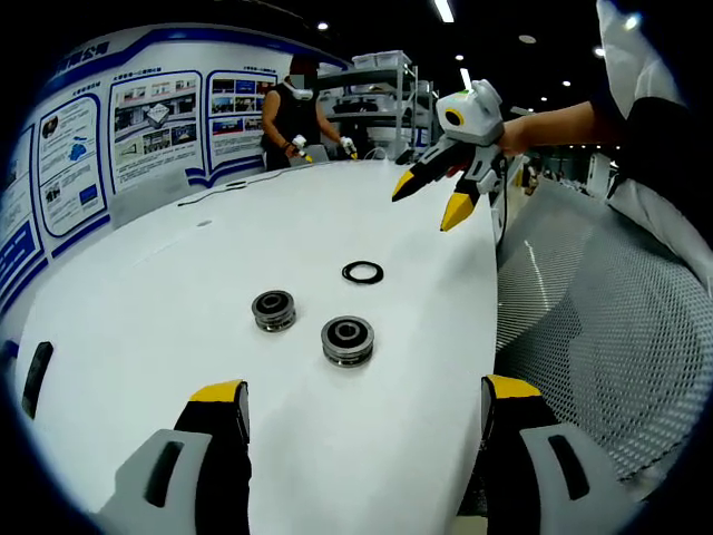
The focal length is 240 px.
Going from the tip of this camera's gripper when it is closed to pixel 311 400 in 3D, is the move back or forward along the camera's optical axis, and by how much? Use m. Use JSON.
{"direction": "forward", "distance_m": 0.032}

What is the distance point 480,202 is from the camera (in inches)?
25.02

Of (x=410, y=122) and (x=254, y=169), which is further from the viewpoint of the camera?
(x=410, y=122)

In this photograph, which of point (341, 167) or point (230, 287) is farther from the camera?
point (341, 167)

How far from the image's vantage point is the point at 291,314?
210 millimetres

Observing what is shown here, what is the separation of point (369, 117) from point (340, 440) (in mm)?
2845

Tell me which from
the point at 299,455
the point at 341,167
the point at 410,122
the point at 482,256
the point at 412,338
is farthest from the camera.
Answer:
the point at 410,122

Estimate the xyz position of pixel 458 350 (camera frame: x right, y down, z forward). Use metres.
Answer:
(0.084, 0.067, 0.185)

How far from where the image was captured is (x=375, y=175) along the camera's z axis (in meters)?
0.936

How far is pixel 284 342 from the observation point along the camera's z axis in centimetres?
19.2

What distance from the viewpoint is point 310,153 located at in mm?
1499

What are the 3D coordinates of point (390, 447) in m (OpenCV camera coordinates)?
(0.018, 0.109, 0.118)

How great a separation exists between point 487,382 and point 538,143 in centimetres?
35.2

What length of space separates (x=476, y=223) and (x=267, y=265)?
423mm

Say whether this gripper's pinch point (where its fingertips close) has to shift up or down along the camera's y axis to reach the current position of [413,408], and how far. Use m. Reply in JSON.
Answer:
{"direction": "down", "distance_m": 0.035}

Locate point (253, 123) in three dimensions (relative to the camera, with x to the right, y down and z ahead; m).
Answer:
(-1.184, -1.647, 2.006)

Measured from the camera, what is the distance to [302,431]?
0.126m

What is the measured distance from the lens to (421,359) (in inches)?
7.07

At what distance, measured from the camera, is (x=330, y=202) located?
1.848 feet

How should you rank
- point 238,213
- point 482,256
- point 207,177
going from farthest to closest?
point 207,177, point 238,213, point 482,256

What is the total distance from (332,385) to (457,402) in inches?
3.66

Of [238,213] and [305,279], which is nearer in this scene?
[305,279]

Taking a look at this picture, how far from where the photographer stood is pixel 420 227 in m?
0.425

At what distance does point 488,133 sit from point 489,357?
24.1 centimetres

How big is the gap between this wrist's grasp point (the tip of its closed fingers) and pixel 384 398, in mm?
48

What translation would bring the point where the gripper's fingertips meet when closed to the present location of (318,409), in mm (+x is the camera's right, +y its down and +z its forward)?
(-33, 34, 25)

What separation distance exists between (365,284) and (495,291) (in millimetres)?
161
